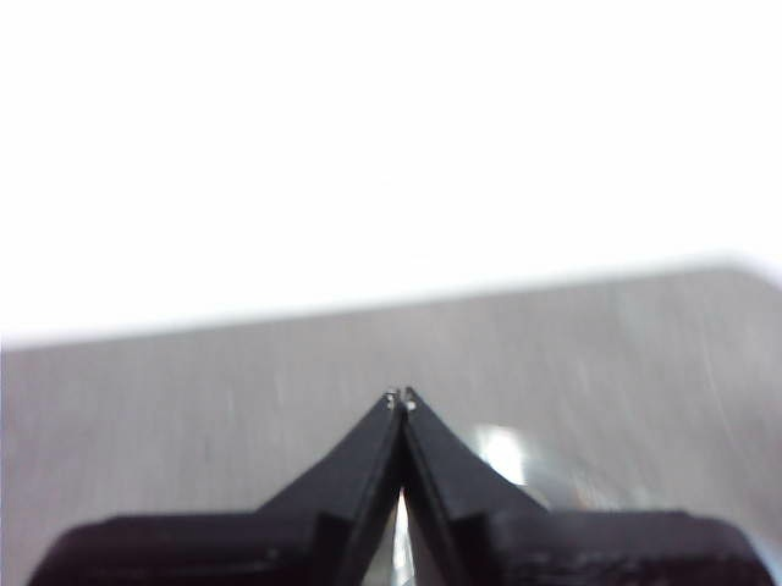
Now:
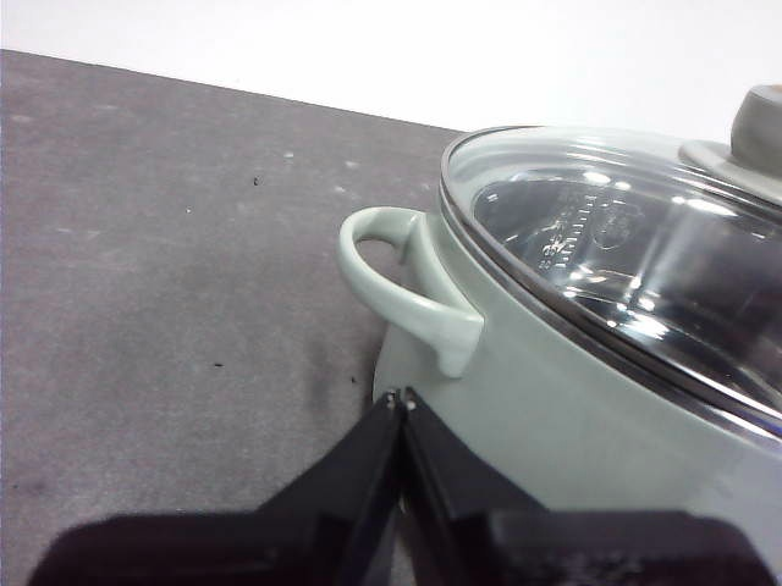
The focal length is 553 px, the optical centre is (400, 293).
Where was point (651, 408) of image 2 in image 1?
out of view
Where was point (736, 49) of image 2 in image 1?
[572, 162]
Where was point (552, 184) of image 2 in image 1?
hidden
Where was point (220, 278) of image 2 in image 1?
hidden
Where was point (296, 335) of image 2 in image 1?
out of view
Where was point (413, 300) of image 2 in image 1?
out of view
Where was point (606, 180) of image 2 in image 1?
hidden
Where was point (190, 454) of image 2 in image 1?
out of view
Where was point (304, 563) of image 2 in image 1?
on the gripper
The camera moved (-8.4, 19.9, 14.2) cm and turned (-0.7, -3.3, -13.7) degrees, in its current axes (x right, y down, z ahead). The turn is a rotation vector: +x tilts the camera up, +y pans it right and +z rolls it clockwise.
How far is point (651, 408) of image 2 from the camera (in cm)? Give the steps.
Same point in image 1: out of view, so can't triangulate
Estimated depth: about 14.2 cm
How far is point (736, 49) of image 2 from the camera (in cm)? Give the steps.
Same point in image 1: (572, 162)
Lens distortion: small
Without the rotation = (572, 162) rotated by (0.7, 3.3, 13.7) degrees = (636, 201)
Parallax in y = 201 - 49 = 152 px
Pixels from centre = 201 - 293 = -92 px
Depth = (focal length * move down - pixels from centre * move ahead) / parallax = (553 * 19.9 - (-92) * 14.2) / 152 = (11004.7 - (-1306.4)) / 152 = 12311.1 / 152 = 81.0 cm
